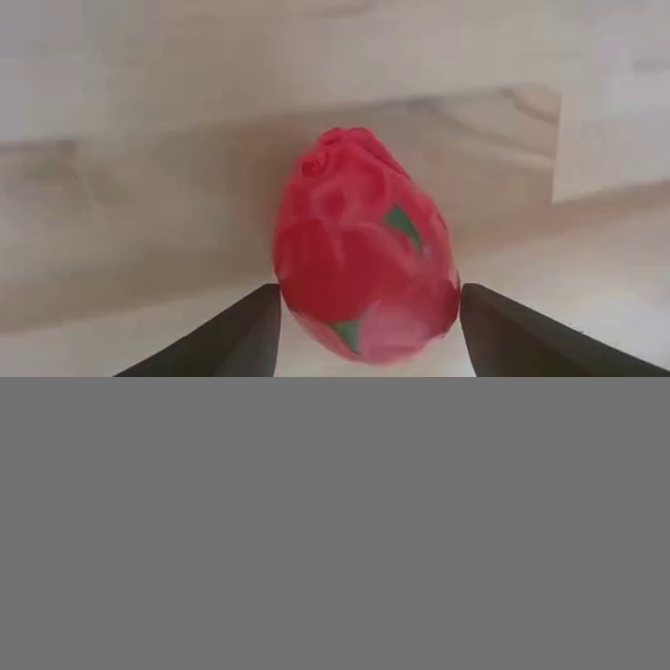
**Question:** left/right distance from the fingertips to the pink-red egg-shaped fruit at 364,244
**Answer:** Left by 0.5 cm.

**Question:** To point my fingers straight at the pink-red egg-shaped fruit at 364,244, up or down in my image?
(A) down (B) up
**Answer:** B

